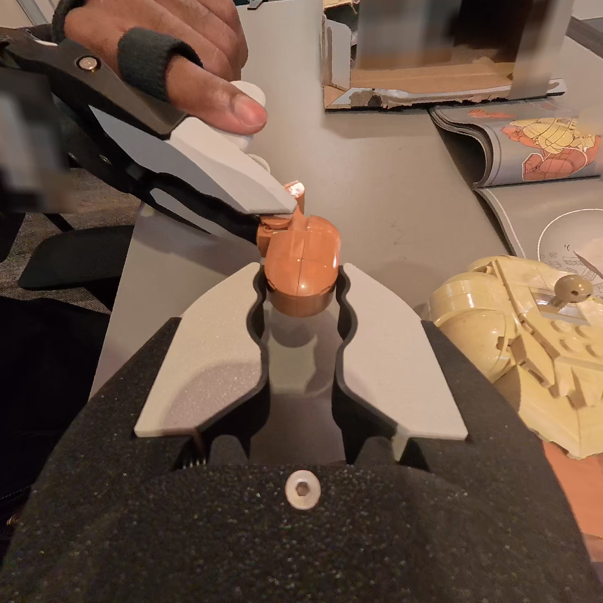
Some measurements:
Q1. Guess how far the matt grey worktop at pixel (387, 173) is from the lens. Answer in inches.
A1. 10.9 in.

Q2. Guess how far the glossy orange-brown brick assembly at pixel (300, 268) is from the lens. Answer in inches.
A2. 4.7 in.

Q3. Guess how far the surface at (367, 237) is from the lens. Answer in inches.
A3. 9.5 in.

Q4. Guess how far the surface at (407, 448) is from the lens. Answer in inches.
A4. 2.6 in.

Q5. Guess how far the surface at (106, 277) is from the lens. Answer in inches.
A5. 14.6 in.

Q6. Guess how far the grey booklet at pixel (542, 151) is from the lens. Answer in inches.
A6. 8.9 in.

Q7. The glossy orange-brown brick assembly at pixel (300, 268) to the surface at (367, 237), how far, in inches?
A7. 5.4 in.

